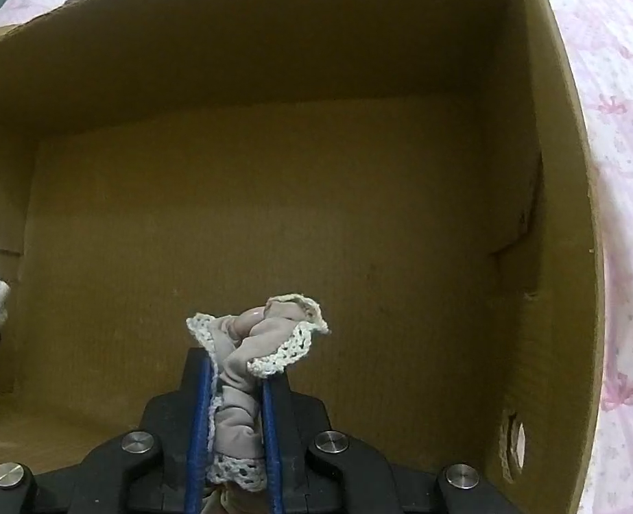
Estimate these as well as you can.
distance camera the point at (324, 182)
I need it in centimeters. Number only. 19.7
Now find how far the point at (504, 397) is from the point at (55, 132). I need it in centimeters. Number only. 28.3
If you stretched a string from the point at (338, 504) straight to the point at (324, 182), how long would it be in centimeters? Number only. 15.3
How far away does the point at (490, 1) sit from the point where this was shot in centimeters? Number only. 11.7
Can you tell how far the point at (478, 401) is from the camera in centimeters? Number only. 16.6
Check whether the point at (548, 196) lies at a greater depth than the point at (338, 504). yes
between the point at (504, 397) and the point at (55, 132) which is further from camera point at (55, 132)
